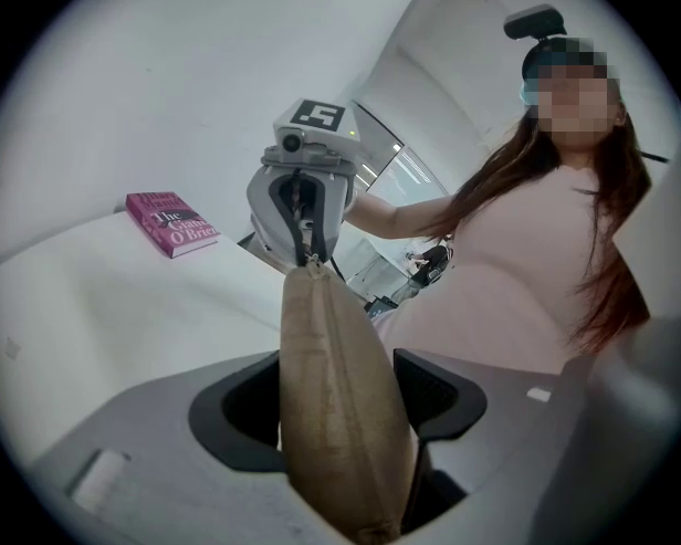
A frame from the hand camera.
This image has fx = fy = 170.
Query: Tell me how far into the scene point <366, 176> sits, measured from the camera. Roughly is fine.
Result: 2.40 m
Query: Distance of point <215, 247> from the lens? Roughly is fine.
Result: 0.40 m
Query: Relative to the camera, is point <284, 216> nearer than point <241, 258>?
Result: yes
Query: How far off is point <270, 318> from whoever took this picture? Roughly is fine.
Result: 0.36 m
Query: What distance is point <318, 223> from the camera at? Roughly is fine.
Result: 0.12 m
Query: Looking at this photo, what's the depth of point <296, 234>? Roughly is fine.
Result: 0.11 m
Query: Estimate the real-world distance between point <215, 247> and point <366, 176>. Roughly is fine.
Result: 2.59 m
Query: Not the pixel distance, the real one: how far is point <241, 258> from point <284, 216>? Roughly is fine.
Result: 0.41 m
